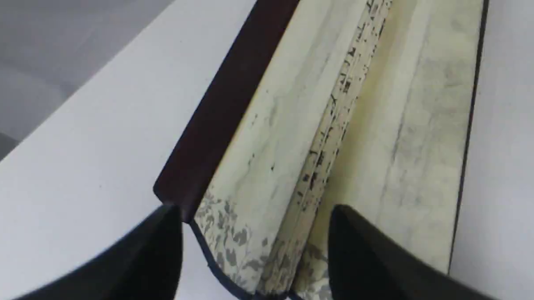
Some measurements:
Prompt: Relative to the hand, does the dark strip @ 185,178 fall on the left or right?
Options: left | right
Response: left

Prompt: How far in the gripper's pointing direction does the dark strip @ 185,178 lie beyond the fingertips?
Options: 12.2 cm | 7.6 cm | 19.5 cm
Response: 7.6 cm

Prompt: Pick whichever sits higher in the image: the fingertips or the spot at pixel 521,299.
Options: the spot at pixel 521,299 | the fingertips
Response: the fingertips

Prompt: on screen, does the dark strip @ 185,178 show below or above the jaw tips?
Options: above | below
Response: above

